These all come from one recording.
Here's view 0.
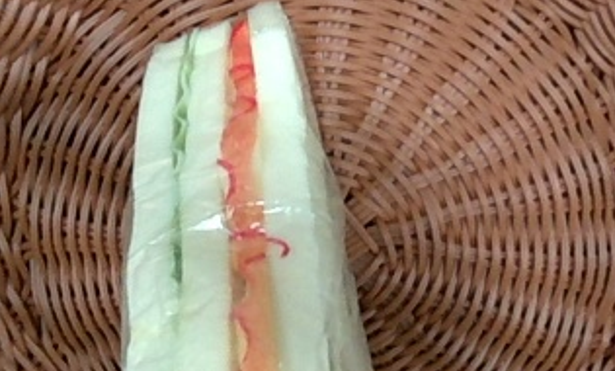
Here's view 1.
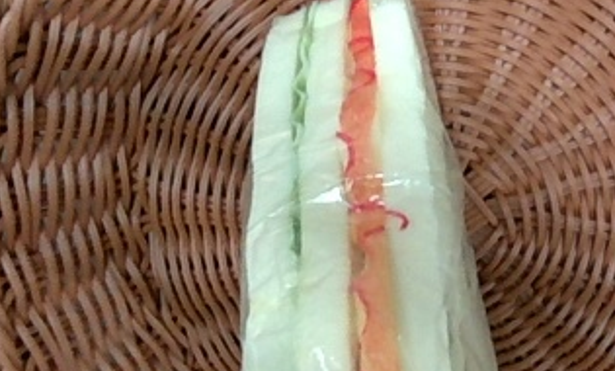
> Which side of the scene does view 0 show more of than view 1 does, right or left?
Right.
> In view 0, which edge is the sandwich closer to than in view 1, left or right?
Left.
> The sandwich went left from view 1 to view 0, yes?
Yes.
